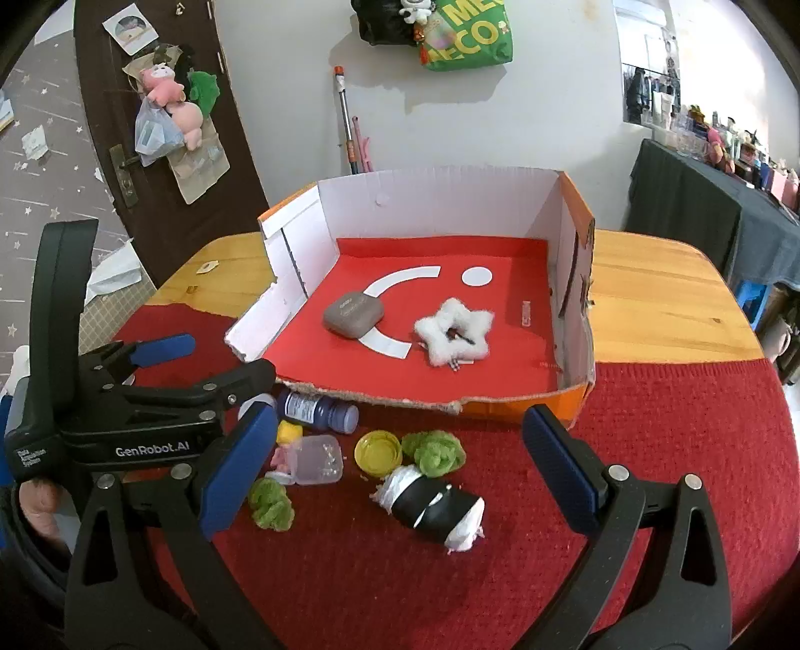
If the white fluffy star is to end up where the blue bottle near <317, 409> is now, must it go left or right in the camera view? left
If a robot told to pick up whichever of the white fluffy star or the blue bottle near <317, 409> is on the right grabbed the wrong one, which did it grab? the blue bottle
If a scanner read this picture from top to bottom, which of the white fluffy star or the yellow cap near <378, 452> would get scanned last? the yellow cap
